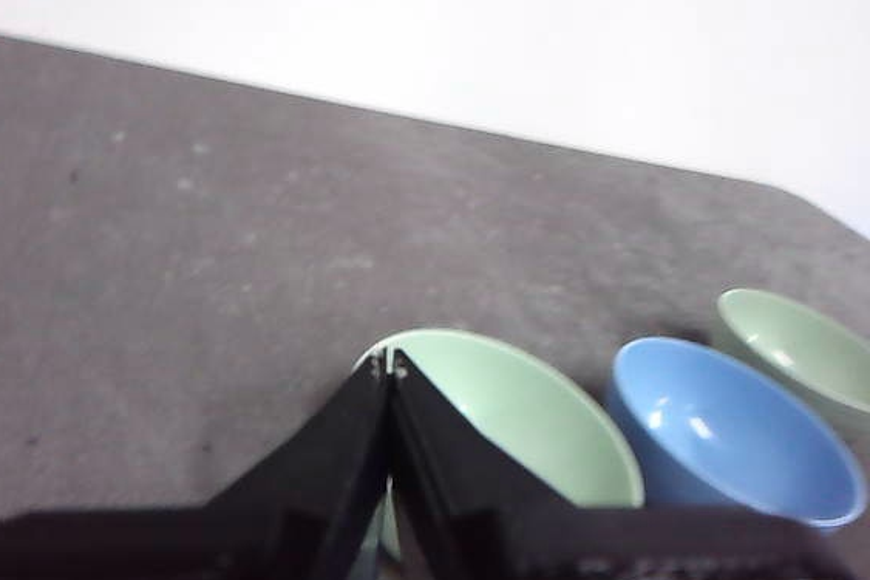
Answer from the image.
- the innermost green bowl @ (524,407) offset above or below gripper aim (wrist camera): 5.9 inches down.
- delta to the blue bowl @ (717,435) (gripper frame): 8.2 inches to the right, then 8.1 inches down, then 10.5 inches forward.
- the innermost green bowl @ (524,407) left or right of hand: Right.
